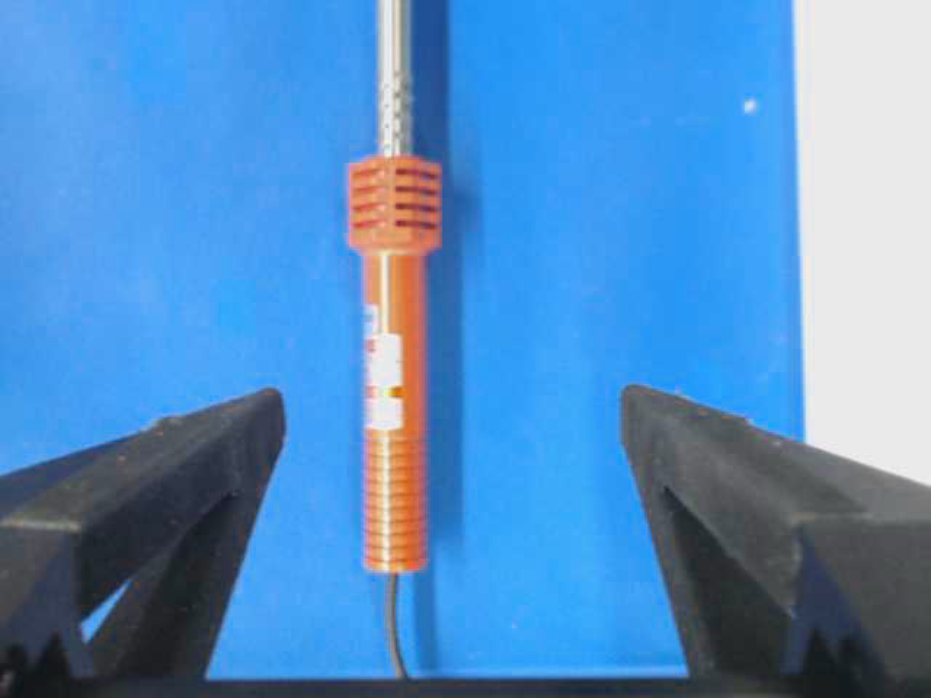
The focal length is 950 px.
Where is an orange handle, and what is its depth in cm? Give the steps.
Pixel: (396, 197)
Opposite edges: (394, 157), (394, 572)
Span in pixels = 572 - 157 = 415 px
Real span ≈ 10.5 cm
Distance = focal length * real span / span in pixels = 950 * 10.5 / 415 = 24.0 cm
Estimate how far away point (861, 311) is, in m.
0.259
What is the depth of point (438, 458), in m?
0.257
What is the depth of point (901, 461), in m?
0.259
